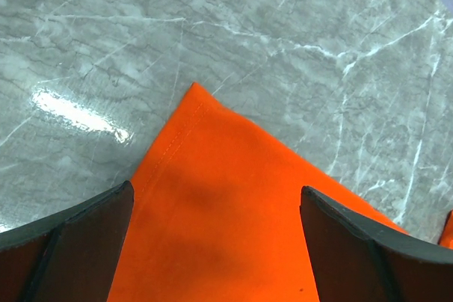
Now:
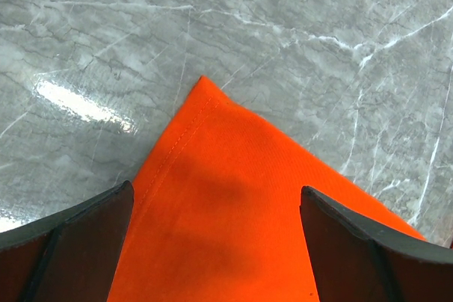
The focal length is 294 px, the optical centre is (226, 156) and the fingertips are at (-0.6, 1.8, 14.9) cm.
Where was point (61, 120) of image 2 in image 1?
[63, 124]
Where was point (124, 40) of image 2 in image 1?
[121, 50]
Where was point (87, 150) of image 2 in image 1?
[86, 152]
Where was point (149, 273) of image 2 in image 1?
[145, 271]
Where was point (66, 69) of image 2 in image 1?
[68, 76]
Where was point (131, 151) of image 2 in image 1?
[128, 152]
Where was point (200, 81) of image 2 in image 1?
[192, 87]
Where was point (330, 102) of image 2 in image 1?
[316, 106]
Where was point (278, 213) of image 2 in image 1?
[269, 213]
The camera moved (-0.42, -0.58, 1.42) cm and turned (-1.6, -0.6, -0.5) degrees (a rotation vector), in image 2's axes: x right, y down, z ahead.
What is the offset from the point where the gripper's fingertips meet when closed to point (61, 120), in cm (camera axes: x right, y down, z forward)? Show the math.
Same point in image 1: (63, 124)
Lens distortion: small
With the camera's turn undone = (63, 124) rotated by (1.6, 0.6, 0.5) degrees = (67, 114)
Shift in x = 67 - 61 = 6 px, too small to triangulate
Depth by eye ~ 18.0 cm
Right of the camera = (x - centre x) * depth / focal length = (61 - 226) * 18.0 / 294 = -10.1 cm
Down from the camera = (y - centre y) * depth / focal length = (120 - 156) * 18.0 / 294 = -2.2 cm
From the fingertips = (right, down, depth) - fingertips = (-10.1, -2.2, 18.0) - (-0.6, 1.8, 14.9) = (-9.5, -4.0, 3.1) cm
Would closing now pinch that exact spot? no
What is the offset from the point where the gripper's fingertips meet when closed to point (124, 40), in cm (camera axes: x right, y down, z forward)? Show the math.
Same point in image 1: (121, 50)
Lens distortion: small
With the camera's turn undone = (121, 50) rotated by (1.6, 0.6, 0.5) degrees = (124, 40)
Shift in x = 124 - 124 = 0 px, too small to triangulate
Depth by eye ~ 19.2 cm
Right of the camera ~ -6.8 cm
Down from the camera ~ -7.7 cm
From the fingertips = (right, down, depth) - fingertips = (-6.8, -7.7, 19.2) - (-0.6, 1.8, 14.9) = (-6.2, -9.5, 4.3) cm
Would closing now pinch that exact spot? no
